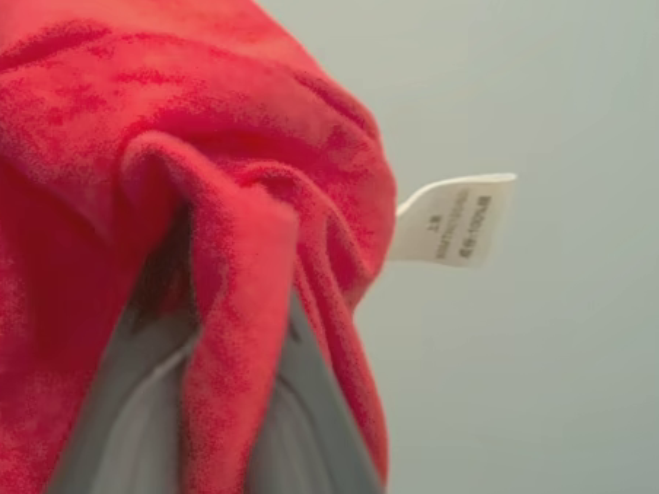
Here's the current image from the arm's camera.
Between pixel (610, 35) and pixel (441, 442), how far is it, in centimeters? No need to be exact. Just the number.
39
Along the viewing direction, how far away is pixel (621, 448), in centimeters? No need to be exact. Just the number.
69
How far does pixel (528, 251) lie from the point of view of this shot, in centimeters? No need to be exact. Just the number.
65
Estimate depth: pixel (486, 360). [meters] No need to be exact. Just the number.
0.68
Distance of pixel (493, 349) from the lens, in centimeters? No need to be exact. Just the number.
68
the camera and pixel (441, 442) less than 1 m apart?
yes
